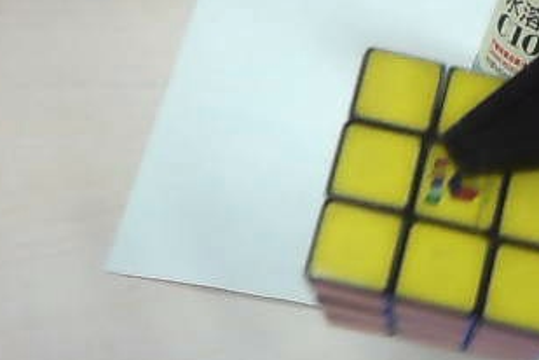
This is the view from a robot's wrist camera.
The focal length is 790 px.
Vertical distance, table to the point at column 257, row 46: 0.000 meters
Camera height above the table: 0.276 meters
